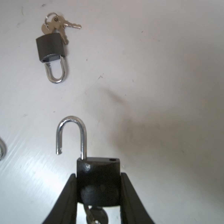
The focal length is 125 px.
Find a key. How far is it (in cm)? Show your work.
Location: (96, 215)
Endpoints: (86, 214), (107, 214)
Size in the image = 107 - 86 = 21 px
Actual size ≈ 1.5 cm
Depth = focal length × actual size / size in the image = 125 × 1.5 / 21 = 8.9 cm
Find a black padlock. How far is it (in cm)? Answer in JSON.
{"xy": [98, 184], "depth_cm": 8.5}
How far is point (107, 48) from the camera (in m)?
0.166
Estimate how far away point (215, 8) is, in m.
0.165
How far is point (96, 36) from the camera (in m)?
0.169
